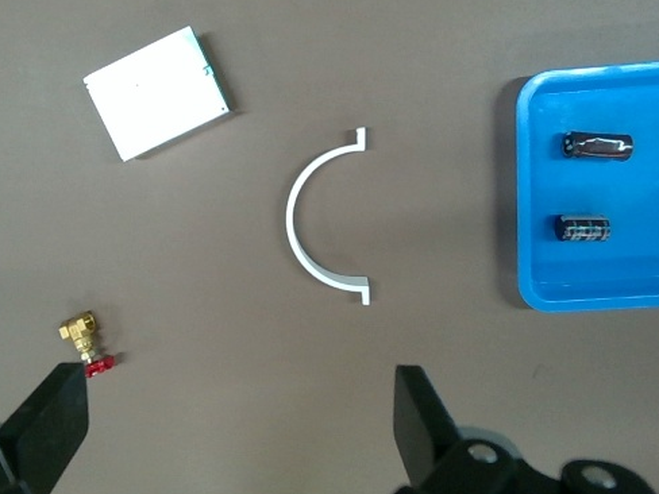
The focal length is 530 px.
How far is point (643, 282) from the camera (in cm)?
58.7
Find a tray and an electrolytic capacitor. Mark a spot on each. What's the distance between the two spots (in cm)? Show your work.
Tray: pixel (648, 193), depth ≈ 58.2 cm
Electrolytic capacitor: pixel (580, 143), depth ≈ 55.9 cm
Gap across the image ≈ 10.6 cm
Depth gap = 58.2 − 55.9 = 2.3 cm
Straight-line distance = √(gap across the image² + depth gap²) = √(10.6² + 2.3²) = 10.8 cm
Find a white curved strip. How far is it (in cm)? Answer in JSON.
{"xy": [351, 284], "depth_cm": 59.5}
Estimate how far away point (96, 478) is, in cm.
67.4
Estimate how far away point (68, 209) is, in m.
0.622
